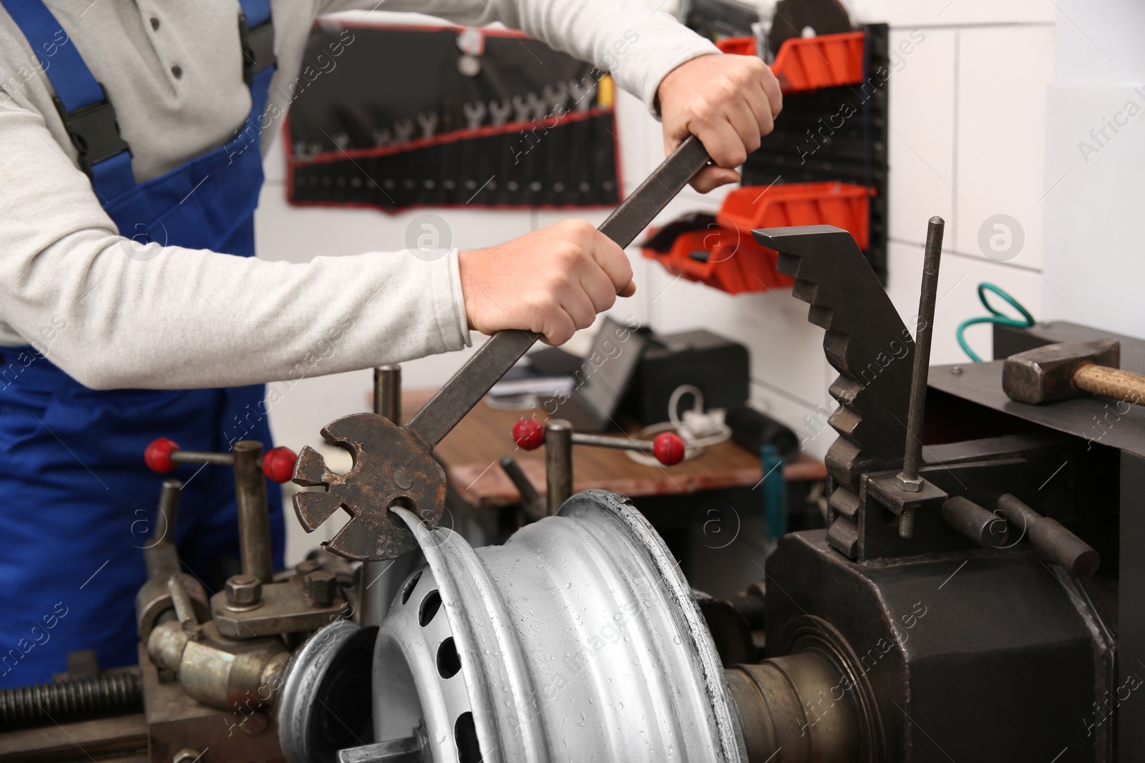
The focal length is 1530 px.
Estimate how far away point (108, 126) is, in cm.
147.9
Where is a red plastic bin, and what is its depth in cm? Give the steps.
Location: (799, 207)
Endpoints: (720, 207), (869, 208)
Span in pixels = √((869 - 720)² + (208 - 207)²) = 149 px
Real span ≈ 19.7 cm
Depth = focal length × real span / span in pixels = 1530 × 19.7 / 149 = 202.3 cm
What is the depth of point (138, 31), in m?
1.51
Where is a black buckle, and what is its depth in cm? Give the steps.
Location: (93, 131)
Endpoints: (59, 96), (108, 158)
Span in pixels = √((108 - 59)² + (158 - 96)²) = 79 px
Real span ≈ 7.6 cm
Depth = focal length × real span / span in pixels = 1530 × 7.6 / 79 = 147.2 cm
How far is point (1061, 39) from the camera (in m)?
1.66
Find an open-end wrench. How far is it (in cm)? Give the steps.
Location: (415, 442)
Endpoints: (329, 549), (700, 144)
Span in pixels = √((700 - 329)² + (549 - 144)²) = 549 px
Real span ≈ 44.4 cm
Depth = focal length × real span / span in pixels = 1530 × 44.4 / 549 = 123.7 cm
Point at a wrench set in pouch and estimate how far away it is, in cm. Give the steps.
Location: (449, 120)
Endpoints: (291, 111), (614, 131)
Span in pixels = √((614 - 291)² + (131 - 111)²) = 324 px
Real span ≈ 60.7 cm
Depth = focal length × real span / span in pixels = 1530 × 60.7 / 324 = 286.6 cm
